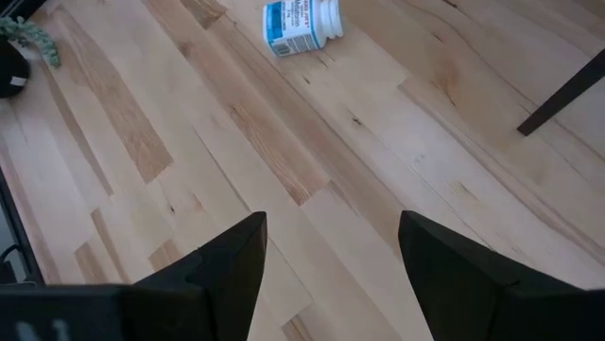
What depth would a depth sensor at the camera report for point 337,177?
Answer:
Depth: 31.3 centimetres.
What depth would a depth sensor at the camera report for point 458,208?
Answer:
Depth: 27.7 centimetres.
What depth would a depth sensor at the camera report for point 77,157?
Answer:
Depth: 41.9 centimetres.
